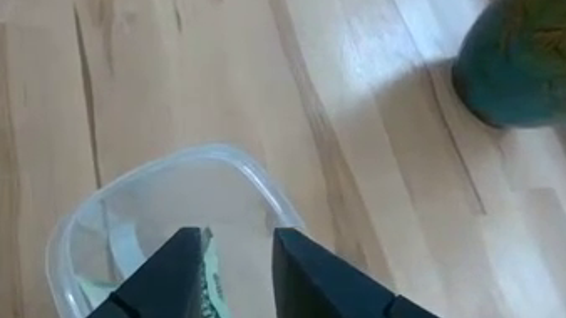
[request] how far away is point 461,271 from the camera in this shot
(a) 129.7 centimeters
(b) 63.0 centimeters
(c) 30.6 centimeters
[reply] (c) 30.6 centimeters
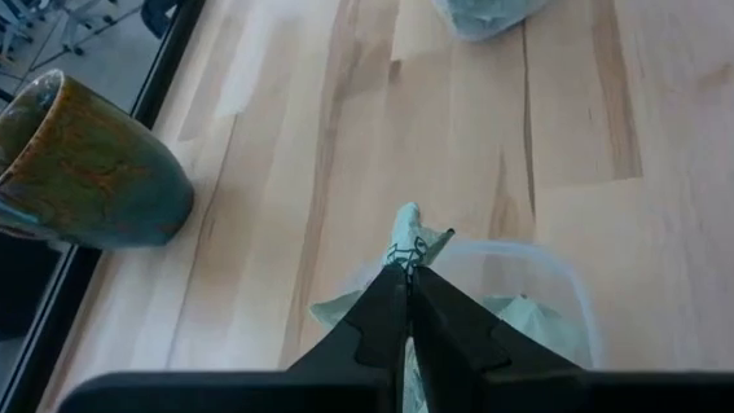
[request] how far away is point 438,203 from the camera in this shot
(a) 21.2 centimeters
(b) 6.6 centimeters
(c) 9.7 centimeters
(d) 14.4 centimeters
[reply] (a) 21.2 centimeters
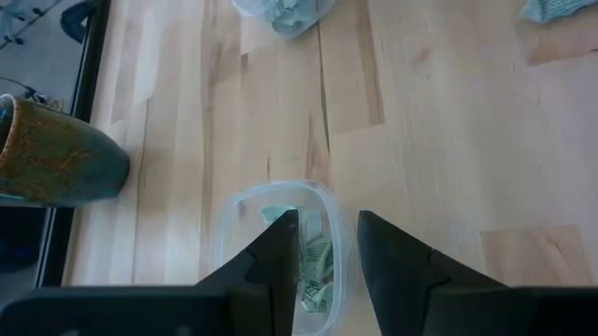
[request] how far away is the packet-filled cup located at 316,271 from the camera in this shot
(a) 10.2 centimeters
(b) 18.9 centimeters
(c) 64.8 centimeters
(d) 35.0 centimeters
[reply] (b) 18.9 centimeters
